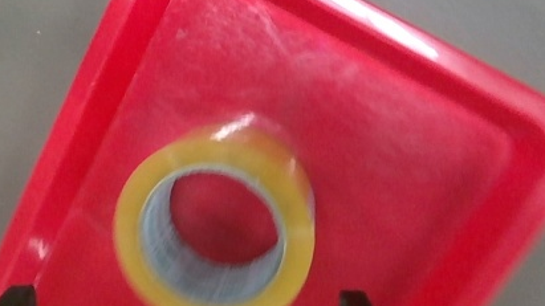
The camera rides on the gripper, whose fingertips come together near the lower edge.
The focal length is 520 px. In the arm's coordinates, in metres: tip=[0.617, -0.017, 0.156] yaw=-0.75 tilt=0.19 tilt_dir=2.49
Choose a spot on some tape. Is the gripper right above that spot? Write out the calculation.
Tape: pixel (210, 297)
Going straight down, the gripper lands at: (254, 175)
Error right in the image ≈ -0.021 m
Error up in the image ≈ -0.062 m
Image right, in the arm's axes = (cos(yaw), sin(yaw)) = (cos(-0.75), sin(-0.75)) = (0.732, -0.682)
Image up, in the arm's axes = (-sin(yaw), cos(yaw)) = (0.682, 0.732)
Move = error right · image right + error up · image up = -0.021 · (0.732, -0.682) + (-0.062) · (0.682, 0.732) = (-0.058, -0.031) m
Goal = tip + move = (0.617, -0.017) + (-0.058, -0.031) = (0.559, -0.048) m
Length of the move = √((-0.058)² + (-0.031)²) = 0.066 m
Lined up (within 0.02 m)? 0.066 ≥ 0.02, so no
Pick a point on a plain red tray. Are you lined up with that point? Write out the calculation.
Plain red tray: pixel (442, 164)
Going straight down, the gripper lands at: (254, 175)
Error right in the image ≈ 0.110 m
Error up in the image ≈ 0.011 m
Image right, in the arm's axes = (cos(yaw), sin(yaw)) = (cos(-0.75), sin(-0.75)) = (0.732, -0.682)
Image up, in the arm's axes = (-sin(yaw), cos(yaw)) = (0.682, 0.732)
Move = error right · image right + error up · image up = 0.110 · (0.732, -0.682) + 0.011 · (0.682, 0.732) = (0.088, -0.067) m
Goal = tip + move = (0.617, -0.017) + (0.088, -0.067) = (0.705, -0.084) m
Length of the move = √(0.088² + (-0.067)²) = 0.111 m
Lined up (within 0.02 m)? 0.111 ≥ 0.02, so no
